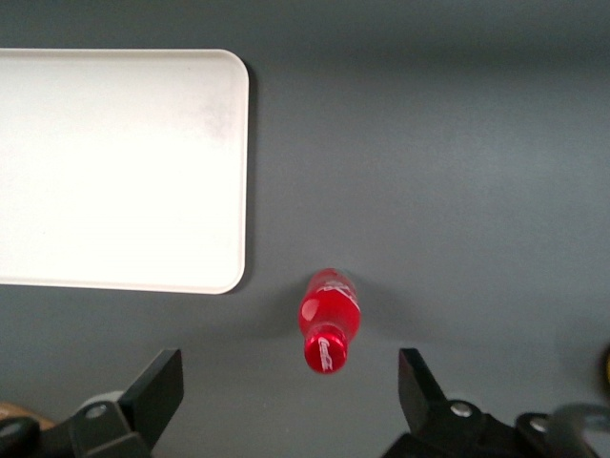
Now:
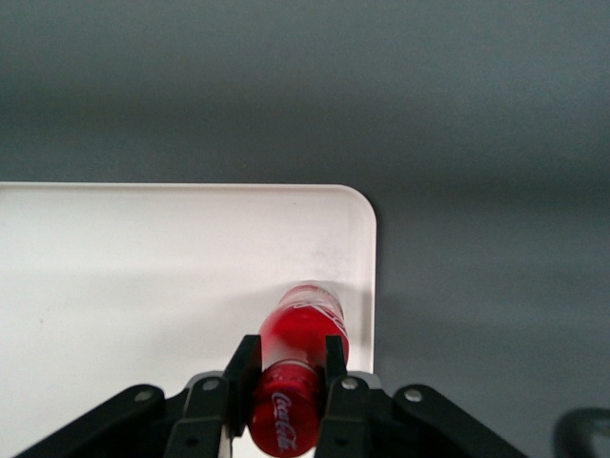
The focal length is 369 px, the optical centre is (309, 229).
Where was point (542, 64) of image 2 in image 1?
out of view
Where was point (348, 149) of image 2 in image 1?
[230, 23]
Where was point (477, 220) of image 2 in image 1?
[332, 79]
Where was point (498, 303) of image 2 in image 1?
[349, 147]
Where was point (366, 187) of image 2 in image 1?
[244, 49]
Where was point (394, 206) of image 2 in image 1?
[266, 69]
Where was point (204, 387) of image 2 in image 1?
on the gripper
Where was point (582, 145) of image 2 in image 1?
[418, 17]
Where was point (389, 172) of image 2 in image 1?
[263, 41]
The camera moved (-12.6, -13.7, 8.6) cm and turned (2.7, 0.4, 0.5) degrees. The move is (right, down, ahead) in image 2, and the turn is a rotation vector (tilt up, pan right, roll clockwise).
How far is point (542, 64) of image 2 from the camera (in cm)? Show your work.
In image 1: out of view, so can't triangulate
Depth by eye: about 31.9 cm
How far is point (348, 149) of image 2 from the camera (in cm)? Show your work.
In image 1: (230, 23)
Lens distortion: small
Corrected for the turn = (230, 23) rotated by (-2.7, -0.4, -0.5) degrees = (228, 46)
Parallax in x = 228 - 348 = -120 px
Pixels from centre = 228 - 309 = -81 px
Depth = (focal length * move right - pixels from centre * move ahead) / parallax = (369 * (-12.6) - (-81) * 8.6) / (-120) = (-4649.4 - (-696.6)) / (-120) = -3952.8 / (-120) = 32.9 cm
